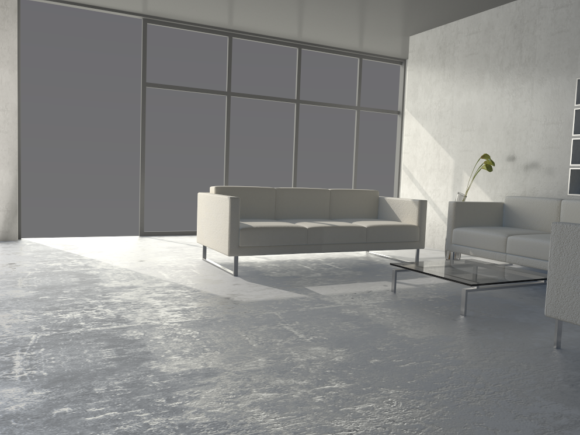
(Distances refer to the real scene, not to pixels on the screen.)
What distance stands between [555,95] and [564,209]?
1064 millimetres

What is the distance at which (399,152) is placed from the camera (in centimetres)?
756

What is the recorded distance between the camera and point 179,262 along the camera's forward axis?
437cm

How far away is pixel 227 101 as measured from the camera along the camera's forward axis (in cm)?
635

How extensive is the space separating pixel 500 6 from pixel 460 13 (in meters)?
0.42

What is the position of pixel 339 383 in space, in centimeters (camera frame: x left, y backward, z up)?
(-18, -191, -61)

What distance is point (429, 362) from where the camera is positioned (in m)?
2.17

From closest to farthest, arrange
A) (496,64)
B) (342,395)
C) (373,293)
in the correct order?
1. (342,395)
2. (373,293)
3. (496,64)

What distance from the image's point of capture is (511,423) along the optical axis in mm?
1649

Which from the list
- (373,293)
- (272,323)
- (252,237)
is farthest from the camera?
(252,237)

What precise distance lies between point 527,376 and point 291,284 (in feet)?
6.04

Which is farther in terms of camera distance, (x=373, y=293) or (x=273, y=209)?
(x=273, y=209)

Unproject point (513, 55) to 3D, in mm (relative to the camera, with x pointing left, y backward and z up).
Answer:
(-2129, -4948, 1549)

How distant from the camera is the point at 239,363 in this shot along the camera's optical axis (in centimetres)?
208

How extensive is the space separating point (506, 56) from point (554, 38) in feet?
1.67

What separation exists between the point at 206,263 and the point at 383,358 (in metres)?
2.43

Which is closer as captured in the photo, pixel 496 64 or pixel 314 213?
pixel 314 213

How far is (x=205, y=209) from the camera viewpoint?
4283mm

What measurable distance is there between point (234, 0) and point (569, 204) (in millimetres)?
3641

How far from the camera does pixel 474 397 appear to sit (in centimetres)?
184

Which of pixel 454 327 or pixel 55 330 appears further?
pixel 454 327

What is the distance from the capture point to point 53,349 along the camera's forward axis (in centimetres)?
216

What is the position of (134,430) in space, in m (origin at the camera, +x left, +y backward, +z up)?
(0.46, -1.51, -0.62)
